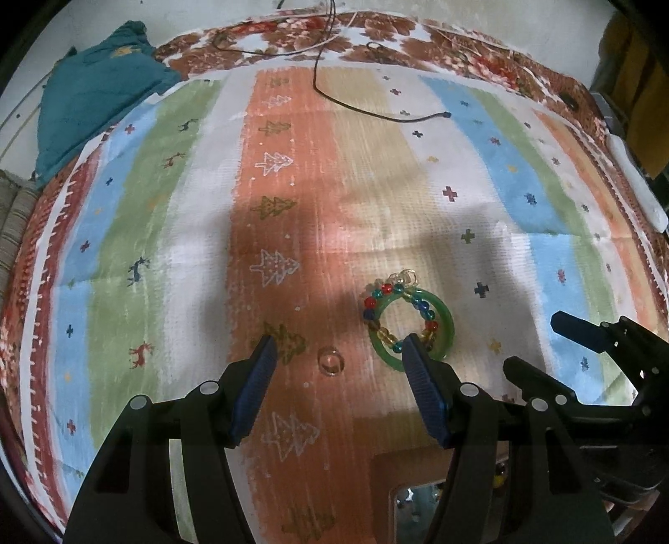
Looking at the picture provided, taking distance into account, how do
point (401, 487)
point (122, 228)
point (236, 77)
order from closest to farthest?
point (401, 487), point (122, 228), point (236, 77)

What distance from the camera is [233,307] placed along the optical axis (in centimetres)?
19.5

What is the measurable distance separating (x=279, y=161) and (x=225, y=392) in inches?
9.90

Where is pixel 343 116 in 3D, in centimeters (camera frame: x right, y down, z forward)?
(0.6, -21.5, 29.9)

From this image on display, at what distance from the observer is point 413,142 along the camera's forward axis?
290 millimetres

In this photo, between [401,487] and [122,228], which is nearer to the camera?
[401,487]

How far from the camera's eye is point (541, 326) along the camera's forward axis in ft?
0.674

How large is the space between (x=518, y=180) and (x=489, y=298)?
0.666ft

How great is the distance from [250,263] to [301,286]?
0.049 m

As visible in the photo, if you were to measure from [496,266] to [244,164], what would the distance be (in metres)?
0.291

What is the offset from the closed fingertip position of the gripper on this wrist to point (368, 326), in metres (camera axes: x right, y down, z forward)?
(0.024, 0.005, 0.070)

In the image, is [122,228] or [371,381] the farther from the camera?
[122,228]

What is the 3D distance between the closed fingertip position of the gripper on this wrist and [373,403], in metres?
0.081

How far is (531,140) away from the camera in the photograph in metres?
0.348

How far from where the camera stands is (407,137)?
293mm

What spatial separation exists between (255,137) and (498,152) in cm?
34.7

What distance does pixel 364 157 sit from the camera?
271mm

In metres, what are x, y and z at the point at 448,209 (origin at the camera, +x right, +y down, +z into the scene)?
(0.116, -0.070, 0.248)

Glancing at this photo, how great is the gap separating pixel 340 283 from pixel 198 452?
0.573 feet

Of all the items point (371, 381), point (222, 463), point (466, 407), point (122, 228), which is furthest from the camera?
point (122, 228)

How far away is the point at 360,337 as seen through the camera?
0.196 meters

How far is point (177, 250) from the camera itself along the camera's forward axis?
0.206 m

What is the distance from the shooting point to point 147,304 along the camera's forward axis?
18.8 centimetres

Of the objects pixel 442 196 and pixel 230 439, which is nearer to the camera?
pixel 230 439

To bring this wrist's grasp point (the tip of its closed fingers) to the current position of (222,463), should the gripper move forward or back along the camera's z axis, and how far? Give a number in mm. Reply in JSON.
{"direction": "back", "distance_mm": 84}

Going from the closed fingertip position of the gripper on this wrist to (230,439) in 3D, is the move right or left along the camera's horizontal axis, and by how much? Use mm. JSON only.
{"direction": "left", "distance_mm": 32}

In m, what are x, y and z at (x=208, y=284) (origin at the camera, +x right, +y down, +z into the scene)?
(-0.111, 0.007, 0.200)
